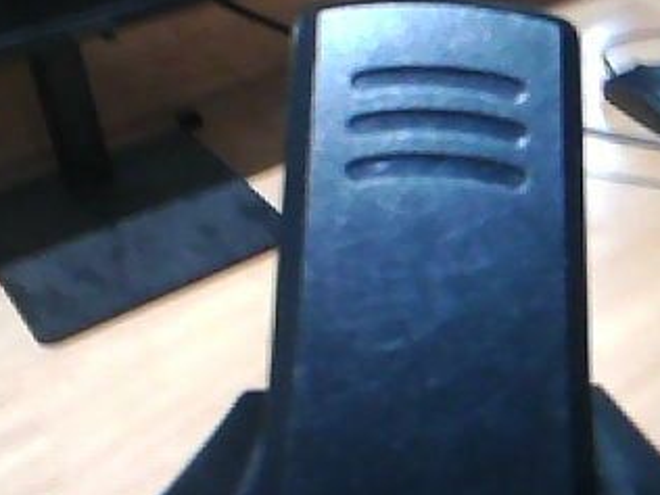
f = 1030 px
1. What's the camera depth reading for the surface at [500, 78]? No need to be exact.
113 mm.
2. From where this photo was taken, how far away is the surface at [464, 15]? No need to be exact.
117 mm.
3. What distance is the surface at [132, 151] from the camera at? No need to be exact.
797 mm.
